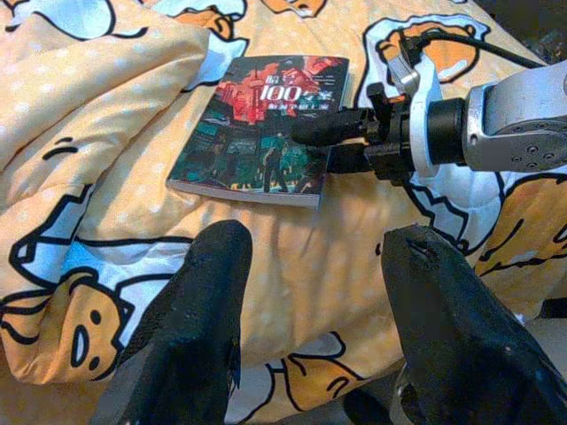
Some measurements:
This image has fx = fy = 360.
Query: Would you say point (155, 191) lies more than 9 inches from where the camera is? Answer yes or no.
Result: Yes
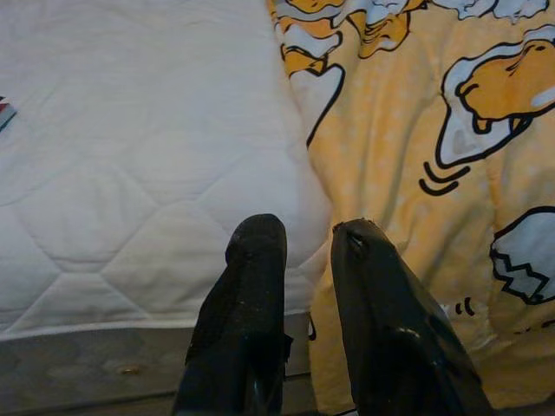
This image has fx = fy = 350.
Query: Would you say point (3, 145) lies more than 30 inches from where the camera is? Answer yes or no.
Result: No
